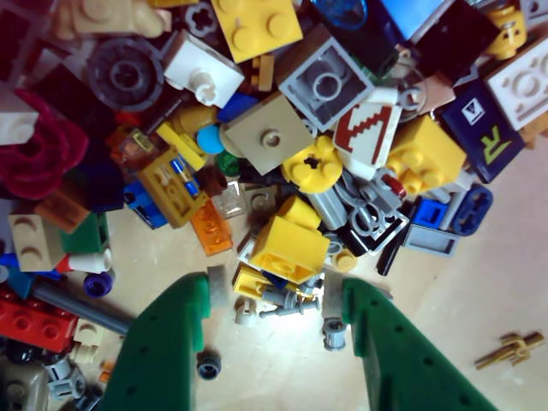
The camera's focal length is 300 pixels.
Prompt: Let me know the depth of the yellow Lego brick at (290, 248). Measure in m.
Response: The yellow Lego brick at (290, 248) sits about 0.087 m away.

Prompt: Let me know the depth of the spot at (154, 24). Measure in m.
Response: The spot at (154, 24) sits about 0.072 m away.

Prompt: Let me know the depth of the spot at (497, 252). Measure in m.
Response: The spot at (497, 252) sits about 0.097 m away.

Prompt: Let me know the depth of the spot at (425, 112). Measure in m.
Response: The spot at (425, 112) sits about 0.082 m away.

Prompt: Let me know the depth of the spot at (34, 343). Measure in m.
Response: The spot at (34, 343) sits about 0.095 m away.

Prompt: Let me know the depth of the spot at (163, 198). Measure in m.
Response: The spot at (163, 198) sits about 0.079 m away.

